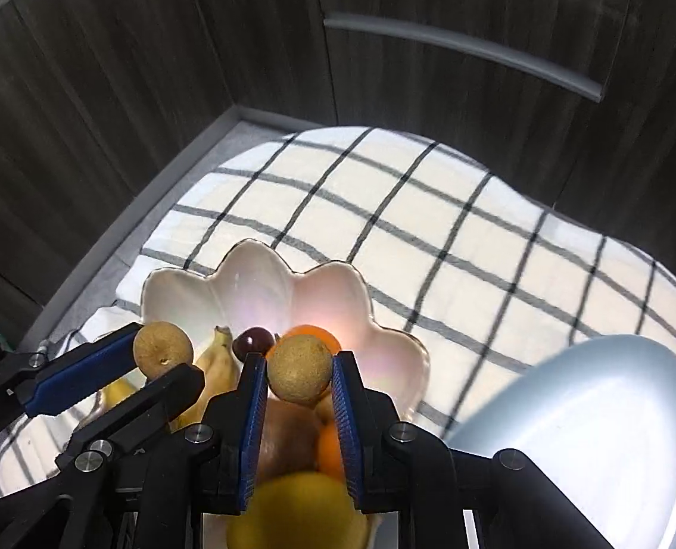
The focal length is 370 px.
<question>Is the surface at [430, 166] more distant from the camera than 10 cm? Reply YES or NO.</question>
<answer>YES</answer>
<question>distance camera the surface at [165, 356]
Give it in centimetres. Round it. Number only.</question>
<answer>12</answer>
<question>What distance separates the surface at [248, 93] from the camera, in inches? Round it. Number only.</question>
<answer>39</answer>
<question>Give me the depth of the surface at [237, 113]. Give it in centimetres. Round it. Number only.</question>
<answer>110</answer>
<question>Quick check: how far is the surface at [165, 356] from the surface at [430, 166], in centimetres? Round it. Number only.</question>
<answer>28</answer>
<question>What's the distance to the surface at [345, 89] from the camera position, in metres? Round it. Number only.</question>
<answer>0.81</answer>
